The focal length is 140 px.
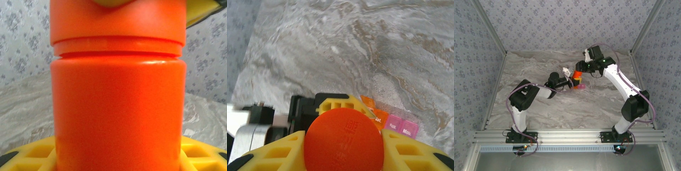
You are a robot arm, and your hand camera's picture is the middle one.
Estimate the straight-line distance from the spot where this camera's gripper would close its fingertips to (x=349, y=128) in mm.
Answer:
21

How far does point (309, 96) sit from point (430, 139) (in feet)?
1.002

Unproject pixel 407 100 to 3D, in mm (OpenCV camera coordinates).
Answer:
(137, 31, 287)

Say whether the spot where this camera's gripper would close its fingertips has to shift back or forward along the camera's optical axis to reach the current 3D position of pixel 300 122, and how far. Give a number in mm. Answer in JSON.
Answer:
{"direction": "forward", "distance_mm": 64}

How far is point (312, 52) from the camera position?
0.421m

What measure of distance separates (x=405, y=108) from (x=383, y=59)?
0.389 feet

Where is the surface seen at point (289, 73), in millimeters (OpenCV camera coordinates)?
(-169, -41, 453)

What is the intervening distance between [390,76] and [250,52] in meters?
0.568

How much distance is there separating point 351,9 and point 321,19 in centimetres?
10.4

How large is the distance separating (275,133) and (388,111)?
243 mm

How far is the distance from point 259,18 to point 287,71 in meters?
0.312

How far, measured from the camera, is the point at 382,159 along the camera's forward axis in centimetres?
5.8

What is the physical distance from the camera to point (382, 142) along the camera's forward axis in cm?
7.4

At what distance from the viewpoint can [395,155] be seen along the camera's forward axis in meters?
0.061

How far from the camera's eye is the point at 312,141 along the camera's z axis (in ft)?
0.251

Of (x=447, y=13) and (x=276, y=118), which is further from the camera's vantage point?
(x=447, y=13)

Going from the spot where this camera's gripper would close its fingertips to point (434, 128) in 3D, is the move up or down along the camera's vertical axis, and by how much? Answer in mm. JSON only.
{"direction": "down", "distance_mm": 45}

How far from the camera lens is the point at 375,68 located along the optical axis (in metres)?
0.327

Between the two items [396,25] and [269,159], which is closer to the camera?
[269,159]

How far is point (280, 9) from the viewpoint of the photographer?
52.4cm

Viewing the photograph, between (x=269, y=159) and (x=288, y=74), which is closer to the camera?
(x=269, y=159)

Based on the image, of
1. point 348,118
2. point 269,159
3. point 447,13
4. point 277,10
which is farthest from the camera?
point 277,10

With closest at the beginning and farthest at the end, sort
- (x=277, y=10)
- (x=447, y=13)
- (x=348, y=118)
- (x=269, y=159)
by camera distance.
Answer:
(x=269, y=159), (x=348, y=118), (x=447, y=13), (x=277, y=10)

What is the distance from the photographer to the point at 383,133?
0.082 metres

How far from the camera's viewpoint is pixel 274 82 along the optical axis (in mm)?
478

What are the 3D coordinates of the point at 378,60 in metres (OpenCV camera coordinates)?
(0.089, -0.058, 0.326)

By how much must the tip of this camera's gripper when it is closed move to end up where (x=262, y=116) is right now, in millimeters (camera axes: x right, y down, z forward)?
(-66, -10, 20)
